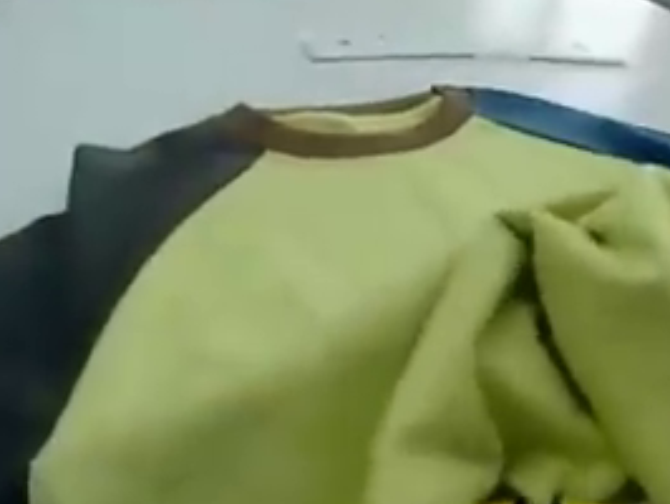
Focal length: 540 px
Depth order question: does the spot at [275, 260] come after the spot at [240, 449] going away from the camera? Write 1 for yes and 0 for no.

1

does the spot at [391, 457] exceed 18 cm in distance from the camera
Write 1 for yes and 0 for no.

0

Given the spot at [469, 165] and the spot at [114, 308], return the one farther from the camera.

The spot at [469, 165] is more distant.

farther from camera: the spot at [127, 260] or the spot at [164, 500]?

The spot at [127, 260] is further.

